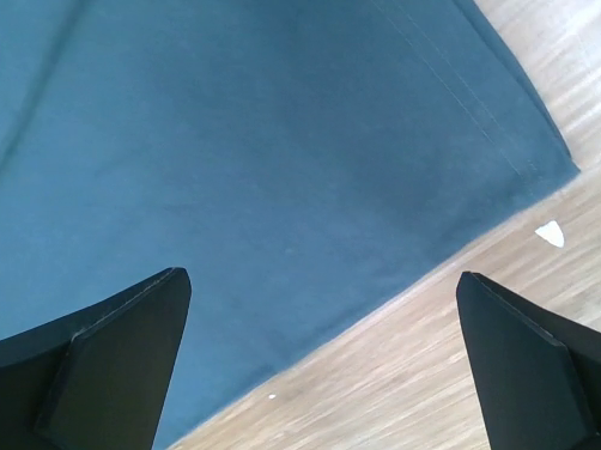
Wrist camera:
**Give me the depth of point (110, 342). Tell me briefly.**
Looks like 10.0 centimeters.

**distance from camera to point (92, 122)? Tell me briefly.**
23.3 centimeters from the camera.

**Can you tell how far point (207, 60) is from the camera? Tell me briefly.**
Roughly 20.4 centimeters.

